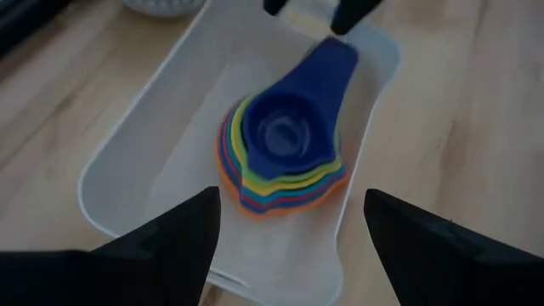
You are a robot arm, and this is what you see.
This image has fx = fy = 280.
How far across, left or right, is the measuring cups at (x=285, y=149) from the jaws? Answer: 0.3 cm left
Move the end effector until it points at the white basket at (x=170, y=127) — how far in each direction, sideways and vertical? Answer: 8.7 cm left, 0.5 cm up
remaining gripper advance to the measuring cups at (x=285, y=149)? Answer: 6.3 cm
What is the projected distance from the fingertips to the white basket at (x=170, y=127) along the approach direction? Answer: 10.2 cm
